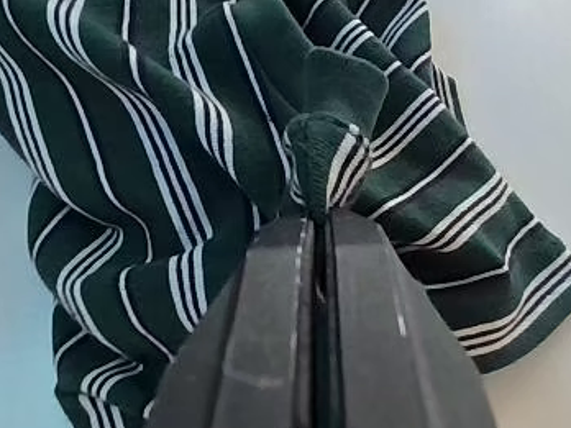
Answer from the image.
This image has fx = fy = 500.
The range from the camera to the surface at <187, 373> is 6.3 cm.
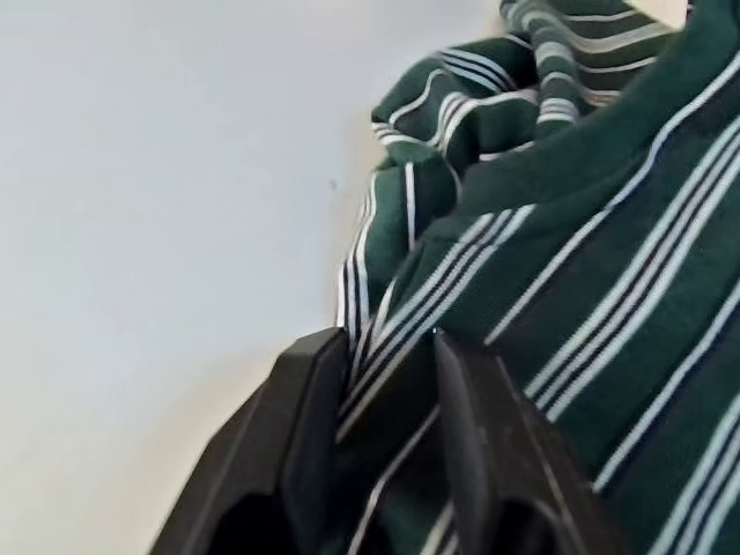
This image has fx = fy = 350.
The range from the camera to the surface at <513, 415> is 6.3 cm.
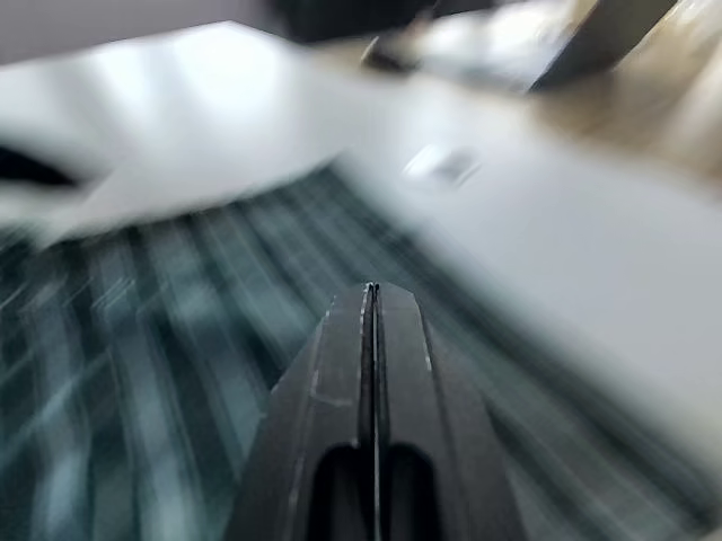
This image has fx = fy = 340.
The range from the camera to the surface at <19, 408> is 16.3 cm.
